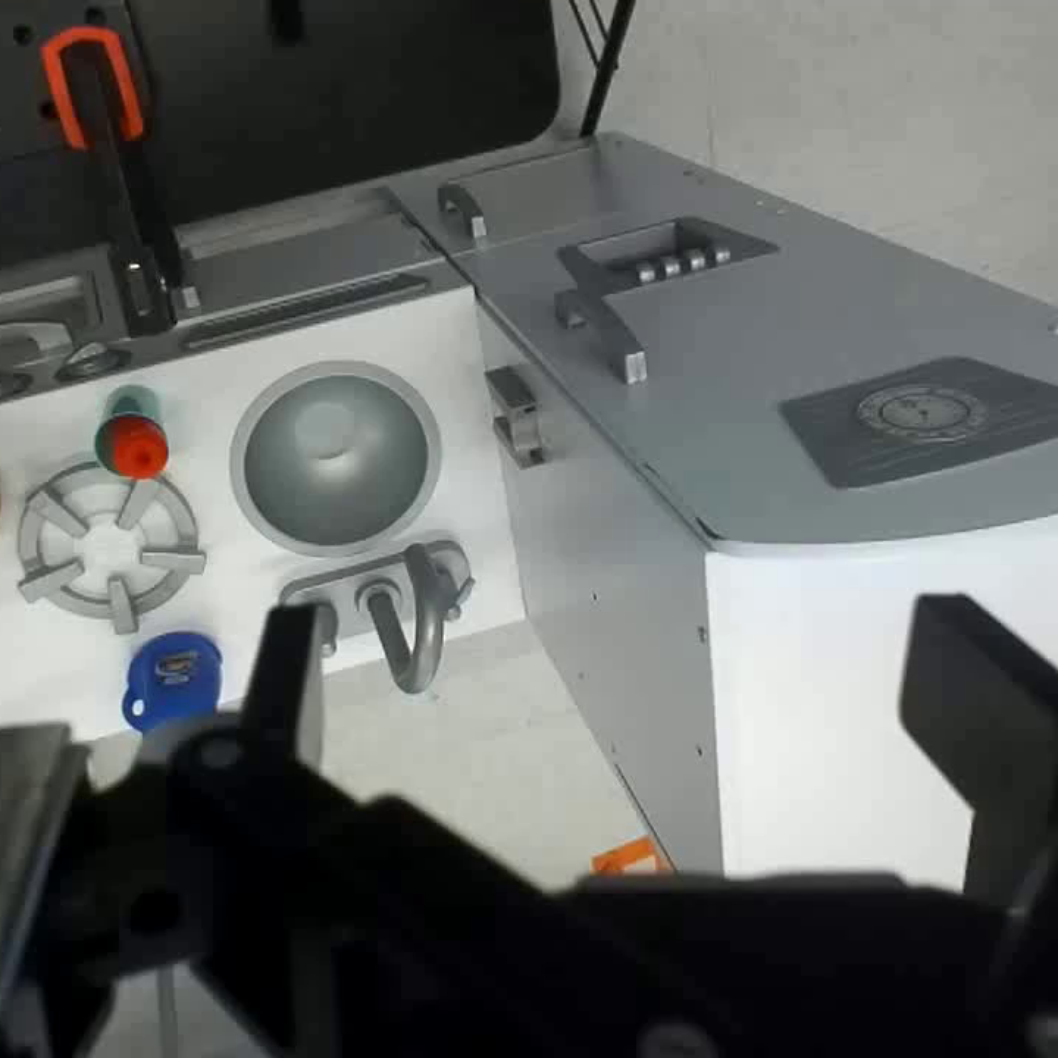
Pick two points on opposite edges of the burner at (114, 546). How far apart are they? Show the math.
Real size: about 12.8 cm
Edges: (24, 513), (191, 574)
Size in the image = sqrt((191 - 24)^2 + (574 - 513)^2) = 178 px
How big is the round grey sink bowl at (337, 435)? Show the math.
Real size: about 16.1 cm
Edges: (232, 459), (440, 459)
Size in the image = 440 - 232 = 208 px
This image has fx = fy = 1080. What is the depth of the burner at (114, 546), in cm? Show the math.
Distance from the camera = focal length * real size / size in the image = 1080 * 12.8 / 178 = 77.7 cm
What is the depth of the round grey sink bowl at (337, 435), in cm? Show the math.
Distance from the camera = focal length * real size / size in the image = 1080 * 16.1 / 208 = 83.6 cm
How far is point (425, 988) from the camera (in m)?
0.08
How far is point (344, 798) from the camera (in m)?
0.10
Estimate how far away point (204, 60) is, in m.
0.40
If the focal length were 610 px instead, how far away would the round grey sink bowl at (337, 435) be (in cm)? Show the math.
Distance from the camera = focal length * real size / size in the image = 610 * 16.1 / 208 = 47.2 cm
